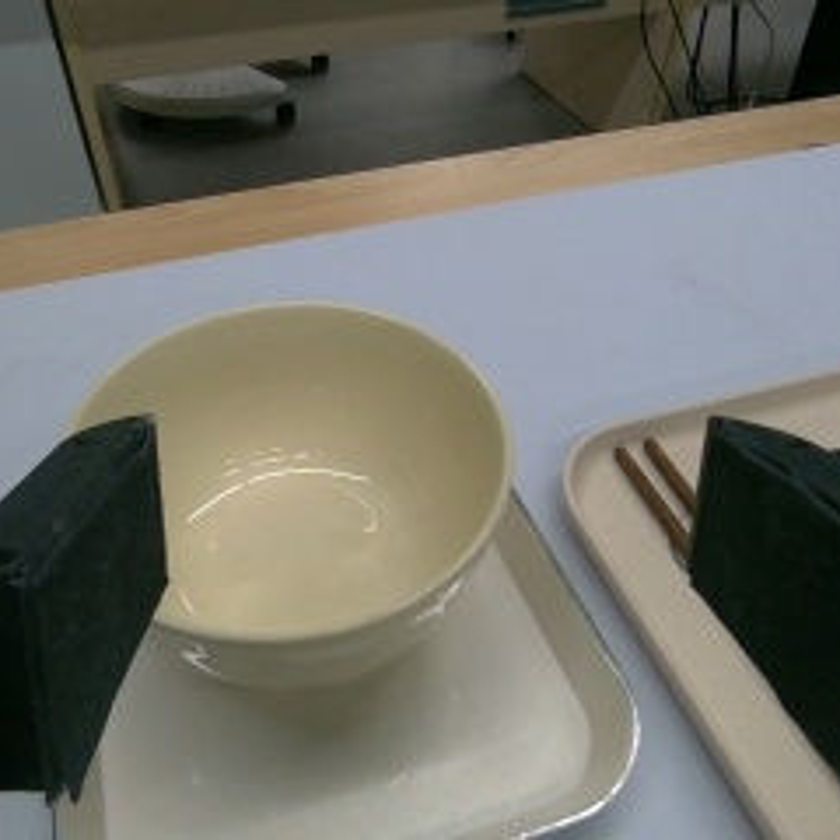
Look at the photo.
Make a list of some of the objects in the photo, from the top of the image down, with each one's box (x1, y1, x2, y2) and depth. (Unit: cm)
cream bowl: [70, 304, 511, 690], 26.4 cm
beige tray: [56, 504, 637, 840], 21.3 cm

